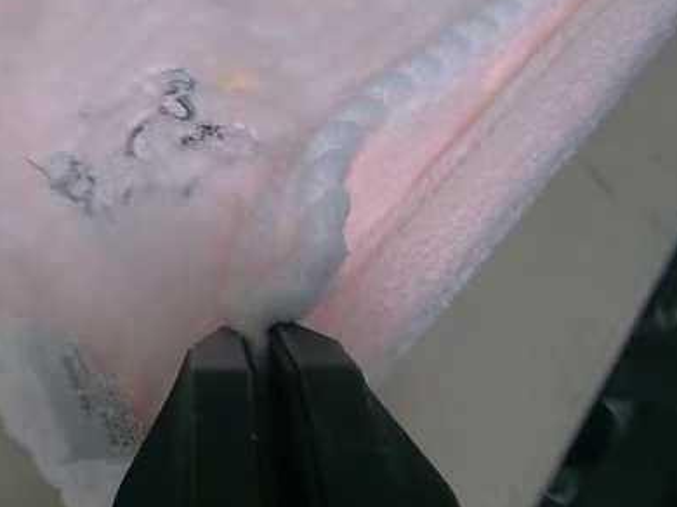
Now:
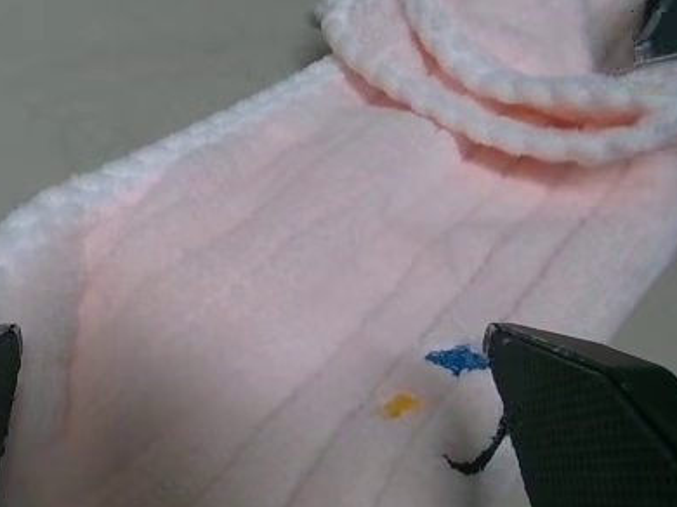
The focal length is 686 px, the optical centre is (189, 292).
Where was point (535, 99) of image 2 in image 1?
out of view
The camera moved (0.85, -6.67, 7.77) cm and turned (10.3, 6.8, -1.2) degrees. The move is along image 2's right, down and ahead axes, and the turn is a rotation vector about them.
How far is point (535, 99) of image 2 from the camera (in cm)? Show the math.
Same point in image 1: out of view, so can't triangulate
Estimated depth ≈ 17.6 cm
